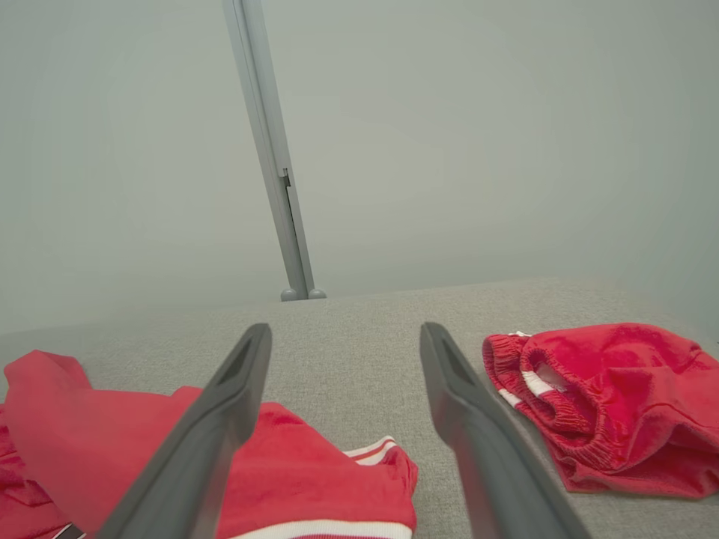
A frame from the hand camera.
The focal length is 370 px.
What distance is there between point (299, 152) and the garment near (310, 463)?
Straight line: 0.610 m.

How far back from the lens is point (389, 48)?
Maybe 0.630 m.

Depth reading at the garment near (310, 463)?
The camera is 0.198 m from the garment near (310, 463).

Order point (299, 152) and point (434, 18) by distance to the camera: which is closest?
Closer: point (434, 18)

camera to point (470, 105) distance pls
0.658 m or so.

